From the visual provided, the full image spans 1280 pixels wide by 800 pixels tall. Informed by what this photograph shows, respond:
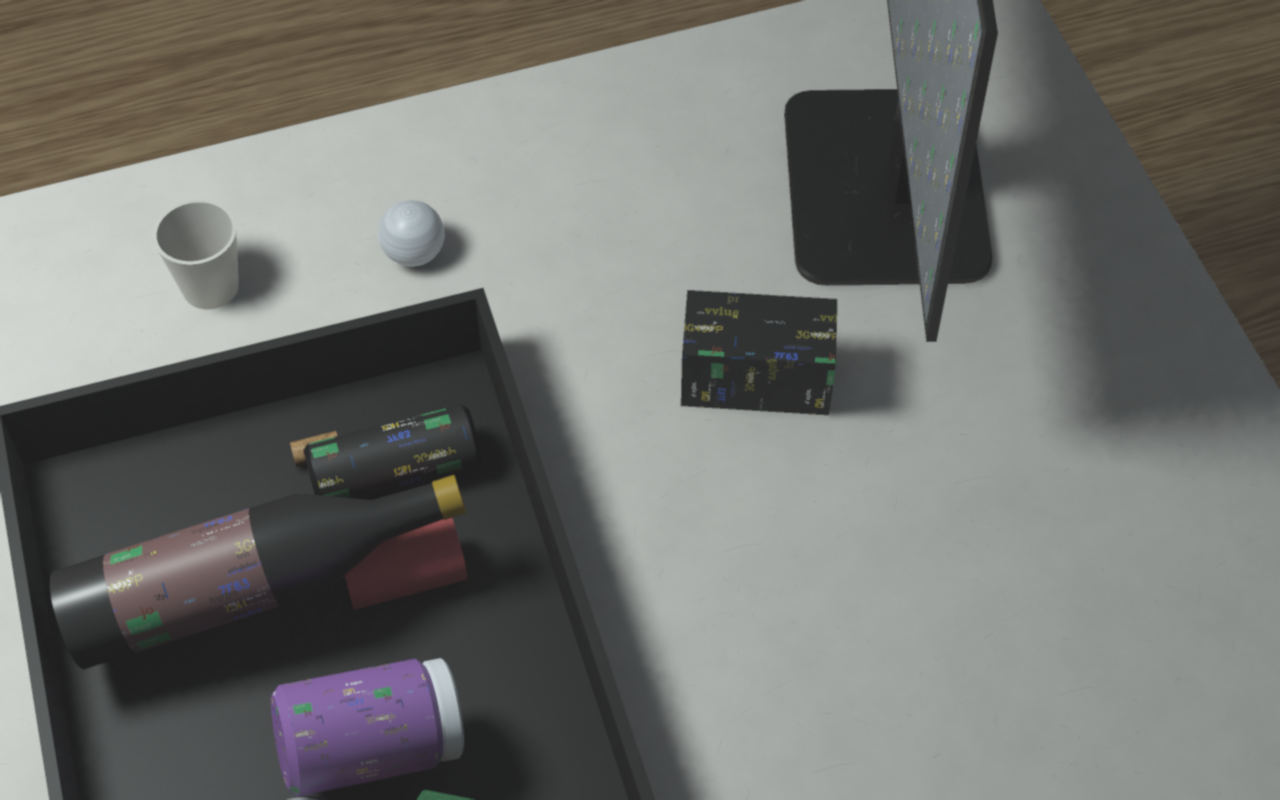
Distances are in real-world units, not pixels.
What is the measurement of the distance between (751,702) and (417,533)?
0.283 meters

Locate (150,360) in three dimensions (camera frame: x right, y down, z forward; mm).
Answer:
(-410, -33, 1727)

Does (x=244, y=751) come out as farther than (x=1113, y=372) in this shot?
No

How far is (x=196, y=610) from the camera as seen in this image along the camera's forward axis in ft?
4.902

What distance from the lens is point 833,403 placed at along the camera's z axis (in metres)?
1.701

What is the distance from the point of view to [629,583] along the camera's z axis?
160.6 cm

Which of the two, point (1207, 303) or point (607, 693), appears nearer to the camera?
point (607, 693)

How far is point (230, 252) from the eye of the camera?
170.7 cm

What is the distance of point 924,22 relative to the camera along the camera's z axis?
1.548 metres

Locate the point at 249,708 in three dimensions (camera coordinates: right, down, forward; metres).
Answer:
(-0.292, 0.231, 1.544)

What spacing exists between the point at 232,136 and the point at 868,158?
3.705ft

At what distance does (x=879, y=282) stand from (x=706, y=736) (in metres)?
0.447

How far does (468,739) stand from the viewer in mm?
1529

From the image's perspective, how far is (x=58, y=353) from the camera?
173.1 centimetres

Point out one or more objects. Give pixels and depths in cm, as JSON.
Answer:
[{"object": "can", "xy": [394, 455], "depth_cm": 161.2}, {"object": "bottle", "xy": [230, 568], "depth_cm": 149.0}]

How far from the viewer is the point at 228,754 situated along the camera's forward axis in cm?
152.3

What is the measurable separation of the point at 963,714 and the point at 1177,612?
193 mm

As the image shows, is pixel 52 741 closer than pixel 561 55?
Yes
